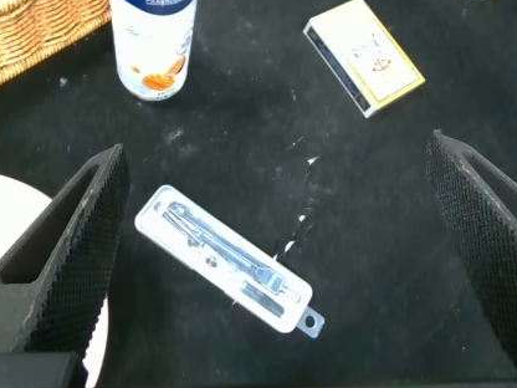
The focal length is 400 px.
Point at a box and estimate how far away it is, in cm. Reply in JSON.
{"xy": [374, 70], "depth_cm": 33.8}
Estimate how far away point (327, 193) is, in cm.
30.8
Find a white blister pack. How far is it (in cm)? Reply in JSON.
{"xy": [179, 225], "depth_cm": 26.5}
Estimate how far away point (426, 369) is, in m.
0.279
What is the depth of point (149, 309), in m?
0.252
